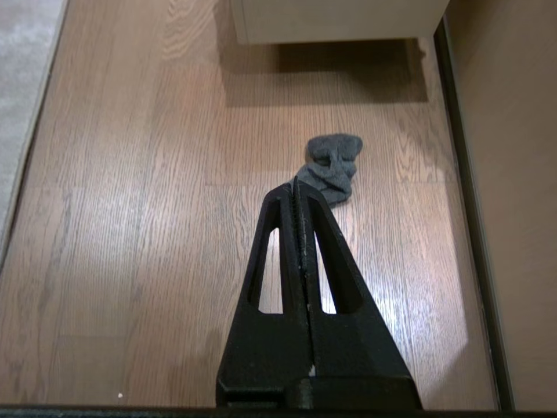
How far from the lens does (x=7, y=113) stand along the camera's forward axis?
2.655 ft

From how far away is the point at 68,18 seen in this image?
0.908 meters

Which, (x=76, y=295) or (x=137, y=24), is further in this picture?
(x=137, y=24)

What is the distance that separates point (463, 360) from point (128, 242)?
0.646m

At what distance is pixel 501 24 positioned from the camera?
0.609m

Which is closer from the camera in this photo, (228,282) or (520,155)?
(520,155)

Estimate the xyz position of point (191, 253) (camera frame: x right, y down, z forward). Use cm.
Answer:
(-17.1, 8.5, 70.4)

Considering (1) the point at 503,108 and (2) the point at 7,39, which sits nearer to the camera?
(1) the point at 503,108

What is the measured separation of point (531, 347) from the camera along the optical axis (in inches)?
21.32

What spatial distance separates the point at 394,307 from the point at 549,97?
0.397m

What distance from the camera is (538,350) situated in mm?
528

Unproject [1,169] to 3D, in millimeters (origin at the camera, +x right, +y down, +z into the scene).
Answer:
(-601, -85, 762)

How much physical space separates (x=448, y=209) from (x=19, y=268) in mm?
851

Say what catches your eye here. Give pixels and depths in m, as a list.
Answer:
- cloth [331, 165]: 0.707 m

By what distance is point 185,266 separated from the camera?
0.697 meters

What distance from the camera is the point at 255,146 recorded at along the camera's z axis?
0.779 metres

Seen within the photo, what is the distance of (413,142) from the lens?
0.783m

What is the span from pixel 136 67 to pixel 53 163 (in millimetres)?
290
